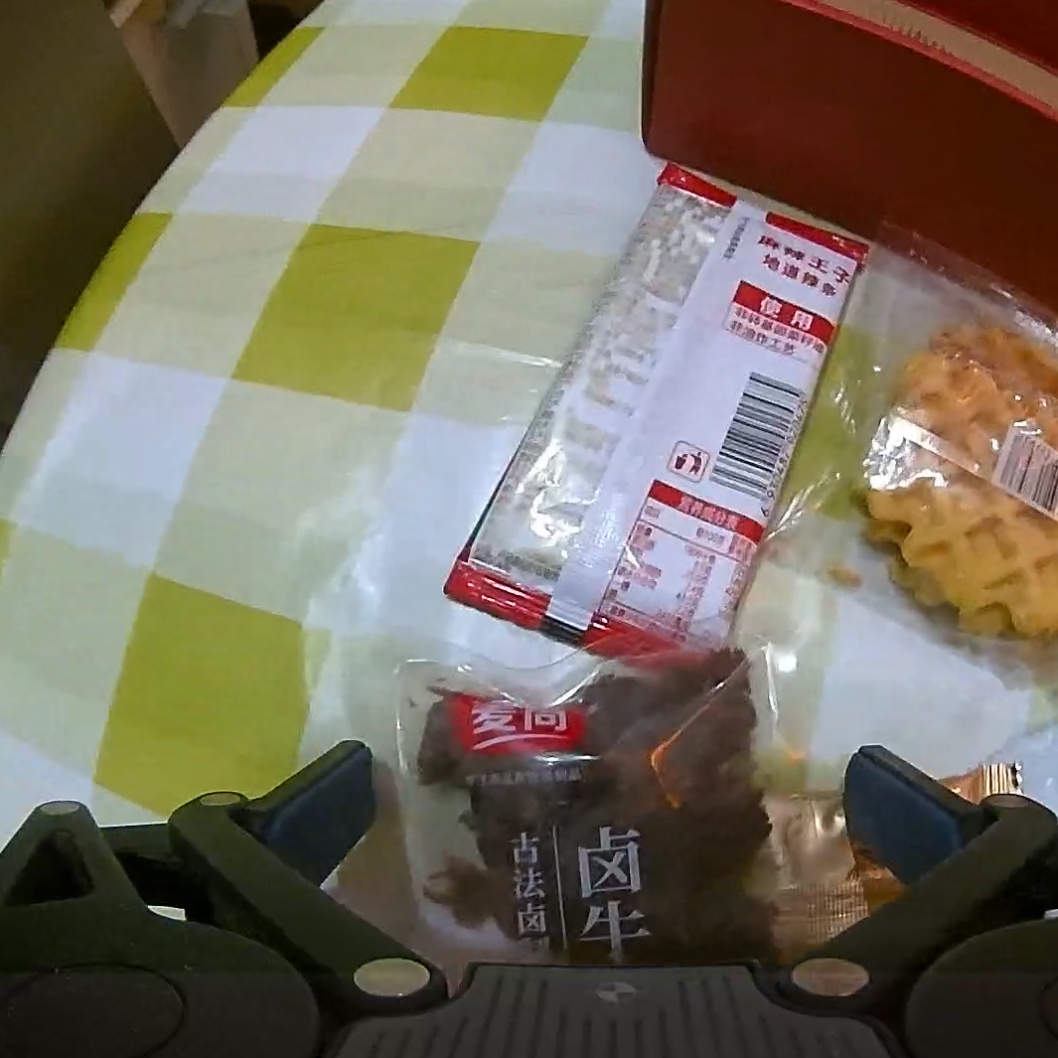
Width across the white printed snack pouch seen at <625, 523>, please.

about 5.7 centimeters

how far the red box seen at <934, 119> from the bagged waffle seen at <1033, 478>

about 9.1 centimeters

